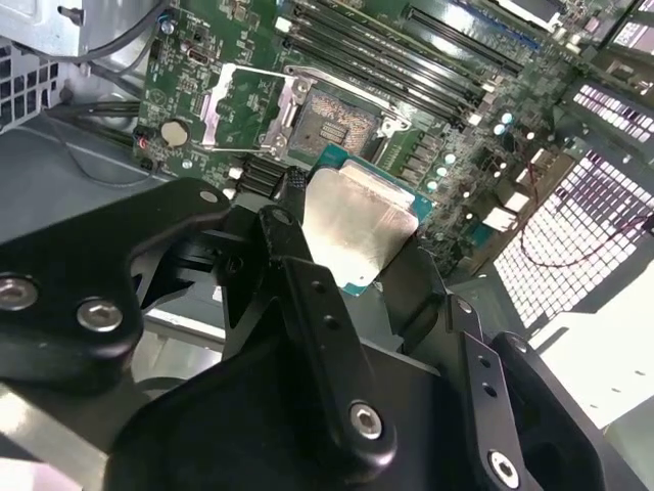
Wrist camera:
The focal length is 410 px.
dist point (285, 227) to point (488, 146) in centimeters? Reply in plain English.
Somewhere around 26.4 centimeters.
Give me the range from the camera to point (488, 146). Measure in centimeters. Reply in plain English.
About 31.9 centimeters.
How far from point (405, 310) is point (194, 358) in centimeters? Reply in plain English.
They're about 32.8 centimeters apart.
